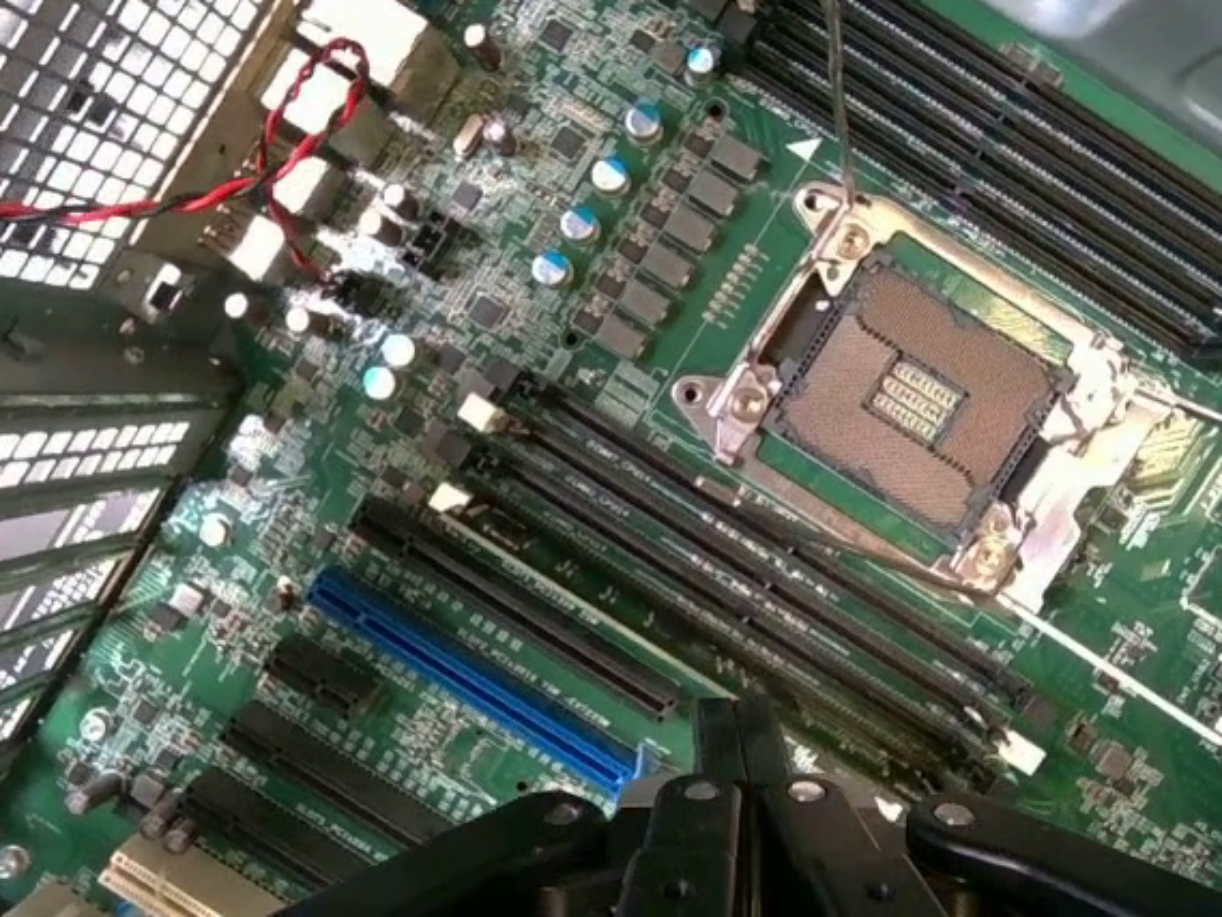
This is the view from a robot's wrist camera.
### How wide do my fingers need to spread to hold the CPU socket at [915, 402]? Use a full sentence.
The physical width of the CPU socket at [915, 402] comes out to 59mm.

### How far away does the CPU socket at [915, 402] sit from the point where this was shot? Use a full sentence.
Seen from the camera, the CPU socket at [915, 402] lies at a depth of 208mm.

